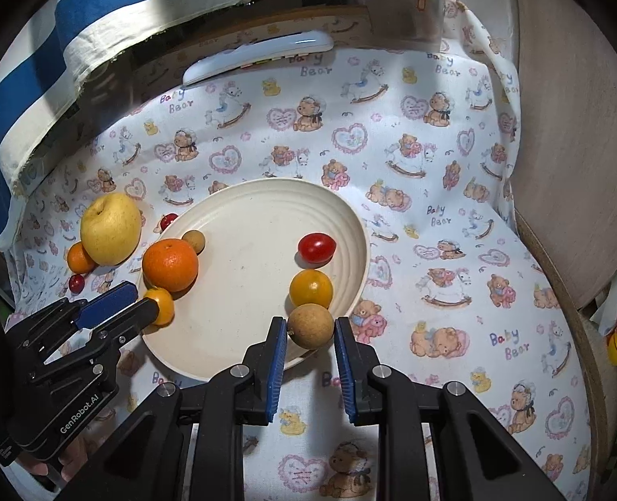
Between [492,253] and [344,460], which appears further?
[492,253]

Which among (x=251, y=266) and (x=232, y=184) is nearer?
(x=251, y=266)

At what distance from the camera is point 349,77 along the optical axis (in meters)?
0.18

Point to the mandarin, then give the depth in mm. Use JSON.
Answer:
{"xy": [171, 265], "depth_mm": 169}

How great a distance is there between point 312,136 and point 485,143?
7.92 inches

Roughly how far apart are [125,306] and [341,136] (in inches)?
9.82

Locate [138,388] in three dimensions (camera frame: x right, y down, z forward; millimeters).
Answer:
(-138, 109, 140)

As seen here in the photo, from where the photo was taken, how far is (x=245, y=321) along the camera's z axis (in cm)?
16.7

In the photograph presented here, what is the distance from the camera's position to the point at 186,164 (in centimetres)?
23.7

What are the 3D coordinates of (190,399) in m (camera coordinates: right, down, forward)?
(-0.037, 0.045, 0.059)

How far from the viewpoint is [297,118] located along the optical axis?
0.21m

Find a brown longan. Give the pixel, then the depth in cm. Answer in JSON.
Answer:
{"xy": [310, 325], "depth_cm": 11.1}

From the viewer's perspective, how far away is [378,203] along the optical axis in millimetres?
255

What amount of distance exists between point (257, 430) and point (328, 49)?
28.4 centimetres

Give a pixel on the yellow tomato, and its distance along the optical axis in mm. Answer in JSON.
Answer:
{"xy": [311, 288], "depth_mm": 150}

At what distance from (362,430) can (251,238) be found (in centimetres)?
17.6

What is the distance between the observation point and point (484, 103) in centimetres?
18.1

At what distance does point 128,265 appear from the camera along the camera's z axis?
9.38 inches

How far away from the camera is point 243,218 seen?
0.24 metres

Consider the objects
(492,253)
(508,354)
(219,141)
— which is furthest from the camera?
(219,141)
